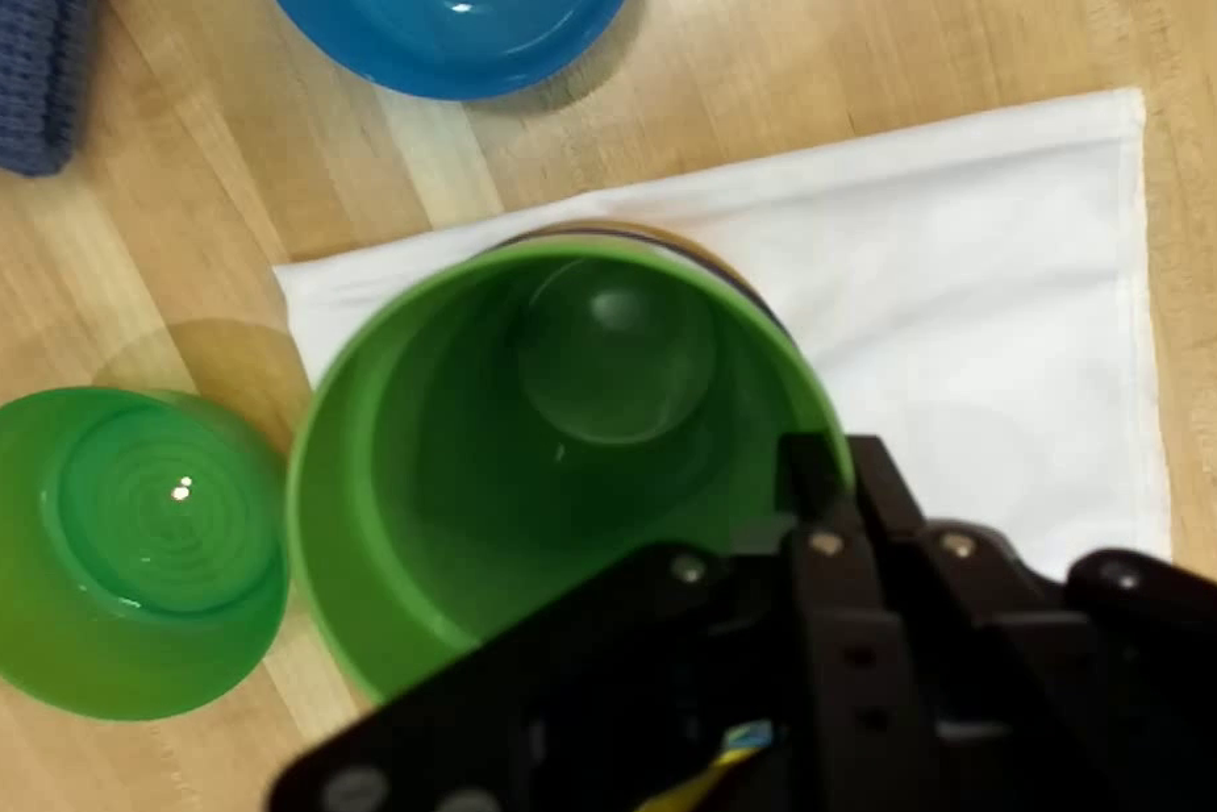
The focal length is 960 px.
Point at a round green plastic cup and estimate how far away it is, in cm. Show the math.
Pixel: (107, 549)
Edges: (107, 388), (107, 717)
Size in pixels = 717 - 388 = 329 px
Actual size ~ 11.6 cm
Depth = focal length * actual size / size in pixels = 960 * 11.6 / 329 = 33.8 cm
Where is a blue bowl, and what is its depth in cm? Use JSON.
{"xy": [451, 9], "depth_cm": 33.0}
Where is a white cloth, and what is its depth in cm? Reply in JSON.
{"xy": [937, 240], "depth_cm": 34.5}
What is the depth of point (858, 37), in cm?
32.9
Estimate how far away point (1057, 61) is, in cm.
33.1
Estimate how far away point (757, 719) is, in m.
0.125
